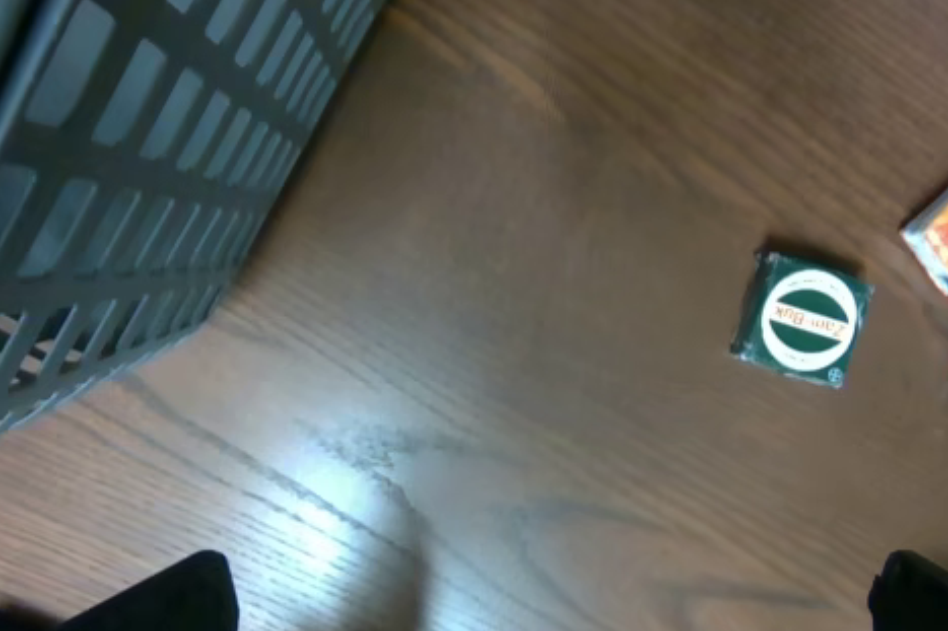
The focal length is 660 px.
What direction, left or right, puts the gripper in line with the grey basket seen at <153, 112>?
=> left
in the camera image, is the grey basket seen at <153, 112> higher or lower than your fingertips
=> higher
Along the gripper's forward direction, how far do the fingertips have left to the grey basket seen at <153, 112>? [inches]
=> 4.3 inches
